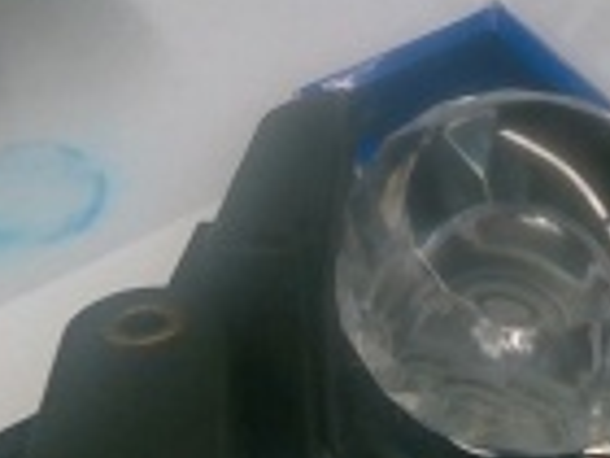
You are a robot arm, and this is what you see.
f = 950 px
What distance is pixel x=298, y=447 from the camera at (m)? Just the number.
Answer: 0.082
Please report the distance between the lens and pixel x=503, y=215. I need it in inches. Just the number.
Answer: 3.5
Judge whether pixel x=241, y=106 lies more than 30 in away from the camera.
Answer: No
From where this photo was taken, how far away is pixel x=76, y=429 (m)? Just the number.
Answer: 0.065
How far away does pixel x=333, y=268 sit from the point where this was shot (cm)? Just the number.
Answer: 8.6
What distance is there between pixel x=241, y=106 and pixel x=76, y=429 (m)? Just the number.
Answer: 0.277
